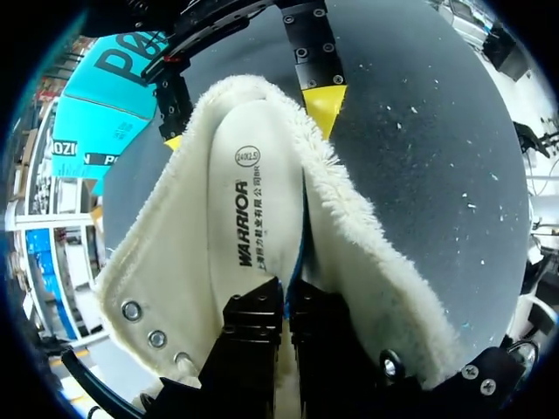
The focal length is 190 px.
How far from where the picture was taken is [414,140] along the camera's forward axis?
0.294ft

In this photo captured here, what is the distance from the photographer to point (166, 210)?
7.3 centimetres

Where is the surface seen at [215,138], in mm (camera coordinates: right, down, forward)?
(-49, -53, 110)

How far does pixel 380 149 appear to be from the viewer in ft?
0.32

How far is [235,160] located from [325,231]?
70 mm

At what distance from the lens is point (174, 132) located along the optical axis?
9.6cm

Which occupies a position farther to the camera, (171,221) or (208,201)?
(208,201)

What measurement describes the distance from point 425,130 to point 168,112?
17.2 centimetres

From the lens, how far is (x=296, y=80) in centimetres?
11.2

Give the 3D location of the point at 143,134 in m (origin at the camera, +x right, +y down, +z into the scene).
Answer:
(-0.203, -0.115, 0.182)

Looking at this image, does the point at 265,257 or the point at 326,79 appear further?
the point at 265,257

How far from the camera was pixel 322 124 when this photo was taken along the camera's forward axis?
8.1 centimetres

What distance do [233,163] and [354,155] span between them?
0.07m

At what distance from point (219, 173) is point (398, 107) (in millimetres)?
128

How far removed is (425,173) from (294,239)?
9.2cm

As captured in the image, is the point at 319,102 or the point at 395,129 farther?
the point at 395,129

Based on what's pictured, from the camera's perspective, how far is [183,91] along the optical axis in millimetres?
90

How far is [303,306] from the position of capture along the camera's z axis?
8.1 cm

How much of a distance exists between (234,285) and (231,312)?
38 millimetres

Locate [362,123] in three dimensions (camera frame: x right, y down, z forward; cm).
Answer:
(4.8, -5.9, 10.0)

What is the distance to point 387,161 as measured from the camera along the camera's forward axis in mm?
97
